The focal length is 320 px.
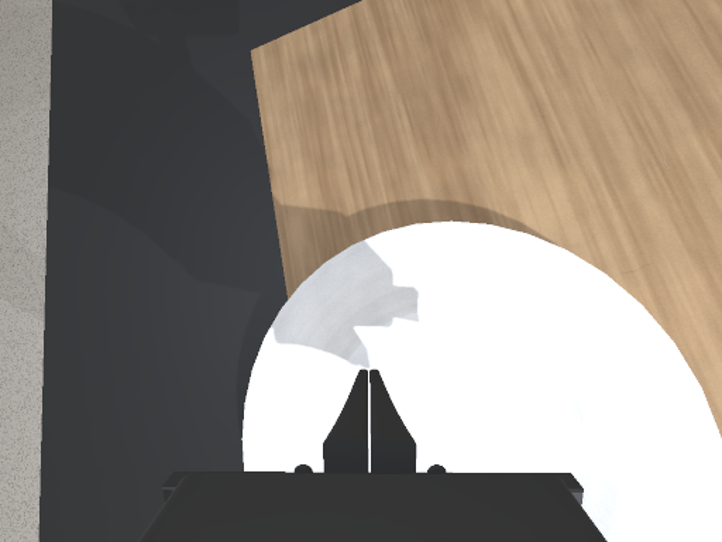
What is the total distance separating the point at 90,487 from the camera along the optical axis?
0.630 feet

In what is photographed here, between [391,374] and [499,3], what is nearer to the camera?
[391,374]

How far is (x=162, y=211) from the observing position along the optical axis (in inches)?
8.67

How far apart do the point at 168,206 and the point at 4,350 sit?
2.100m

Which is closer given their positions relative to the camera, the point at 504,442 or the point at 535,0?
the point at 504,442

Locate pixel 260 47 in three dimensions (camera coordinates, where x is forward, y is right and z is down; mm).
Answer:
(224, -72, -159)

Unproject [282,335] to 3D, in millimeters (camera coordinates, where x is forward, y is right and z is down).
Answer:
(161, -40, 33)

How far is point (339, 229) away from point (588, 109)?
0.464 ft

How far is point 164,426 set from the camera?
0.187 meters

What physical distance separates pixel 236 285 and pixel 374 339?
0.093 meters

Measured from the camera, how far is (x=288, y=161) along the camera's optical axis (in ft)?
0.654

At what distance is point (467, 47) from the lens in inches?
7.21

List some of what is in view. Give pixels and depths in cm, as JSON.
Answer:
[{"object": "plate", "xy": [495, 374], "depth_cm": 14.3}]

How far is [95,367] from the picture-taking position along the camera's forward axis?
0.209 m

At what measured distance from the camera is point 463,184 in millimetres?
168

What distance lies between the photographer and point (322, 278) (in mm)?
160

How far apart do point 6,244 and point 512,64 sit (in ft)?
8.109
